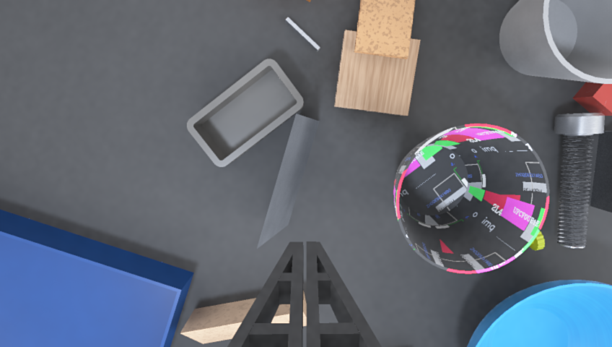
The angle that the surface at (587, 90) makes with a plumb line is 0 deg.
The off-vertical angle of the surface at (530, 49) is 10 deg.
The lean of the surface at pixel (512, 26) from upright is 10 deg.
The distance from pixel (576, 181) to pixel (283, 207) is 23 centimeters.
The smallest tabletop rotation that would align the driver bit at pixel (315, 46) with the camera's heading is 48 deg.
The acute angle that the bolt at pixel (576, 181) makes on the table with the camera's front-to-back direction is 3 deg.
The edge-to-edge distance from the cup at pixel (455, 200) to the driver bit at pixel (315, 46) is 11 centimeters.
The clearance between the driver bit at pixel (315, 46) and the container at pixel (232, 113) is 3 centimeters.
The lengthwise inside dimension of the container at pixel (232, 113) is 7 centimeters.
